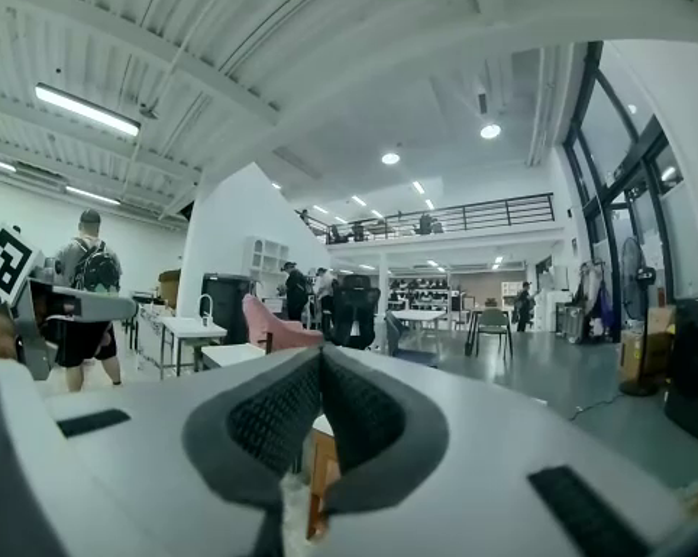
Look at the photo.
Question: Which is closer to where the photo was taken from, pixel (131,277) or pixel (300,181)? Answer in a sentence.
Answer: In this photo, of pixel (131,277) and pixel (300,181), the one closer to the camera is pixel (131,277).

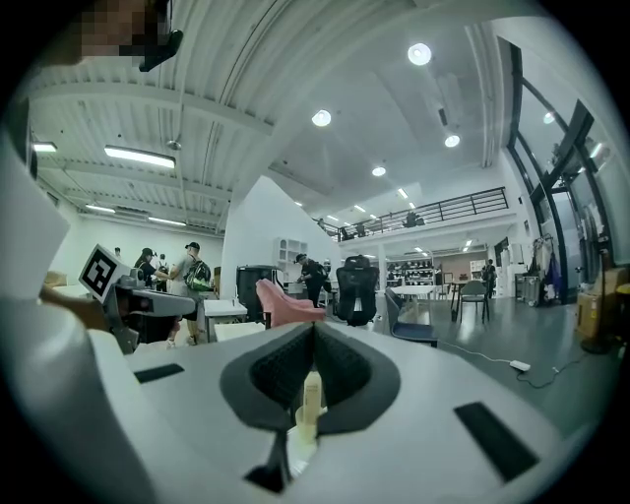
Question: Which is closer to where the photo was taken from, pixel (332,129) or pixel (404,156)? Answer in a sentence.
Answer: In this photo, of pixel (332,129) and pixel (404,156), the one closer to the camera is pixel (332,129).

